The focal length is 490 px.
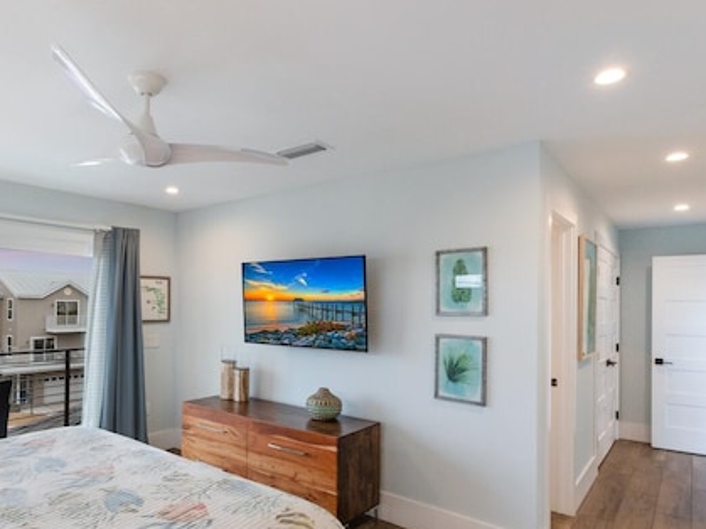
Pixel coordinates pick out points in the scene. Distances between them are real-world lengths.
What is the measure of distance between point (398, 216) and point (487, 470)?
66.5 inches

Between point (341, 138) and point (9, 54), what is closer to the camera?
point (9, 54)

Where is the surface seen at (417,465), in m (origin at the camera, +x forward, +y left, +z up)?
(3.19, -0.40, -1.32)

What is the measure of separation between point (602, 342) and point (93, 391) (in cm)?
458

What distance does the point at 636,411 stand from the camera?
5.83 metres

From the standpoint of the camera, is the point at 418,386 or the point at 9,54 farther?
the point at 418,386

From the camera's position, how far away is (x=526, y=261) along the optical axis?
2931 millimetres

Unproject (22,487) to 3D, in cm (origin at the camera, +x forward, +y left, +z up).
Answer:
(166, 127, -86)

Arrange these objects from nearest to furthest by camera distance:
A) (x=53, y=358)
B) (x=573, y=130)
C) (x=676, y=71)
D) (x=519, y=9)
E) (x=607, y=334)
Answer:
1. (x=519, y=9)
2. (x=676, y=71)
3. (x=573, y=130)
4. (x=53, y=358)
5. (x=607, y=334)

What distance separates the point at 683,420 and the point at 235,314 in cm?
467

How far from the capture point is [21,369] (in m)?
3.57

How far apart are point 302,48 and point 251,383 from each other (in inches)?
115

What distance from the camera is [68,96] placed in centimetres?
212

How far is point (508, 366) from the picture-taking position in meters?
2.94

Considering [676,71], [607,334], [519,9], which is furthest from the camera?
[607,334]

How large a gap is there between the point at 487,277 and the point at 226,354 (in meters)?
2.35

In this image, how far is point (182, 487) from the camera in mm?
1767

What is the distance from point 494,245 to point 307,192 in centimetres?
150

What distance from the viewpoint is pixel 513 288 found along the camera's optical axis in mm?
2966

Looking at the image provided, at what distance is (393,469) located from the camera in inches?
129

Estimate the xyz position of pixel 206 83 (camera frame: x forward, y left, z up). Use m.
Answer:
(2.05, 0.63, 0.76)

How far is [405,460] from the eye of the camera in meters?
3.24

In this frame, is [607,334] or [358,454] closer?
[358,454]
